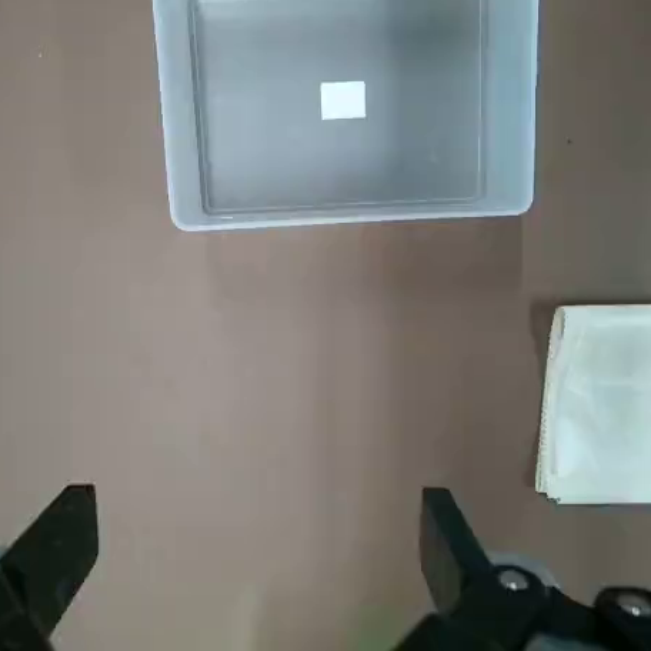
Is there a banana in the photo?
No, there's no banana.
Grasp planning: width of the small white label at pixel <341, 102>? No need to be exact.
4 cm
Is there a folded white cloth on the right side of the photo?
Yes, a folded white cloth lies at the right edge.
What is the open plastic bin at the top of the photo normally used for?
Storing or carrying things
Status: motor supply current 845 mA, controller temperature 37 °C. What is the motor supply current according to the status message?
The motor supply current is 845 mA.
